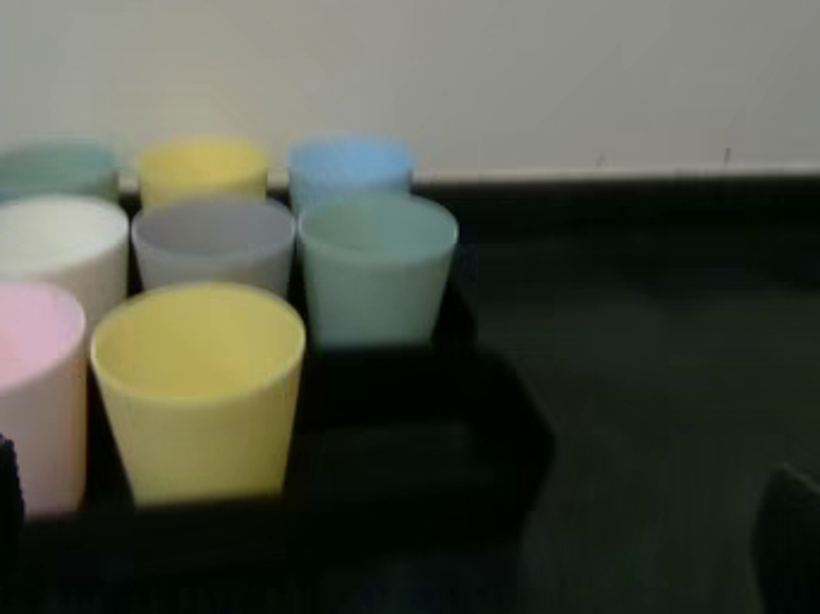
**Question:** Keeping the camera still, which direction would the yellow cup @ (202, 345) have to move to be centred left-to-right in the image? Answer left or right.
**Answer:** right

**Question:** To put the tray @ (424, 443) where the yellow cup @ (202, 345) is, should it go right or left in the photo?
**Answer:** left

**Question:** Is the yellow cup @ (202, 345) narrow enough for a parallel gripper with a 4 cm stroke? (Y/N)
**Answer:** N

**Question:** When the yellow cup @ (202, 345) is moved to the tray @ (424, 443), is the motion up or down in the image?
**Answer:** down

